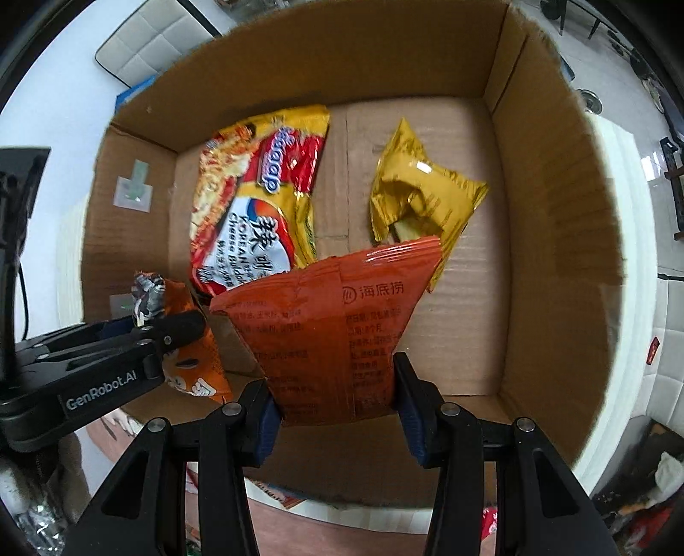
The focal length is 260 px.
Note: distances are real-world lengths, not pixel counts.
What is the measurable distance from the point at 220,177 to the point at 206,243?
5.3cm

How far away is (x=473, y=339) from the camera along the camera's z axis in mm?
172

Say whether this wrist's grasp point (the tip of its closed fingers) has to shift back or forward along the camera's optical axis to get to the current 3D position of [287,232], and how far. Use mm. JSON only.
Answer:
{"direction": "forward", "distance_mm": 42}

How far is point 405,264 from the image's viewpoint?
0.251ft

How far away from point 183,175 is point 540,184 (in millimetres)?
311

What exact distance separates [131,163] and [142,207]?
49 millimetres

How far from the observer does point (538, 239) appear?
12.1cm

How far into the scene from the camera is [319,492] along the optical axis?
0.299ft

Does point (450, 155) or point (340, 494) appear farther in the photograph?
point (450, 155)

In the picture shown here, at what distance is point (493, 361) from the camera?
168 millimetres

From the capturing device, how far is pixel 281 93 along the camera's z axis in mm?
167

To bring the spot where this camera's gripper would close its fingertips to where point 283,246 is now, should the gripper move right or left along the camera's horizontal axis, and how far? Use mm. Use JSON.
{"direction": "left", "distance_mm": 38}

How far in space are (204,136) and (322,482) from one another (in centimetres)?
29.9

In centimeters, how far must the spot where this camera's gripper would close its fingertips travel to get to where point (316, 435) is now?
5.2

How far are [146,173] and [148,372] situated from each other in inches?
8.47

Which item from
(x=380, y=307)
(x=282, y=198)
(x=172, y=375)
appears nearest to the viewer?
(x=380, y=307)

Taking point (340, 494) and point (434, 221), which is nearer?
point (340, 494)

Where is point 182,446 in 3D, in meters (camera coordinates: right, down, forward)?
(-0.049, 0.049, 0.061)

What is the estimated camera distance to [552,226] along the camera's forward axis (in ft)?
0.337

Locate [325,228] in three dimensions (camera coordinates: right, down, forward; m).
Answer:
(-0.010, -0.045, 0.192)

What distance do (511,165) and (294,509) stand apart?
0.397 meters

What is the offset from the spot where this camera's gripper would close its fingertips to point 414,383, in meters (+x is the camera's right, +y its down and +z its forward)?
(0.027, -0.001, -0.037)

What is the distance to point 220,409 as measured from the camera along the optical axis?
77mm

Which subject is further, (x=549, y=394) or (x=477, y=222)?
(x=477, y=222)

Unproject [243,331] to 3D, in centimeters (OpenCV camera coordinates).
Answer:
(-3.1, 1.3, 8.0)

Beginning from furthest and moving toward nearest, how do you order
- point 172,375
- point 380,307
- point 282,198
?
point 282,198 > point 172,375 > point 380,307

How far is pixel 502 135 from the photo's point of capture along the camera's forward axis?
0.142 meters
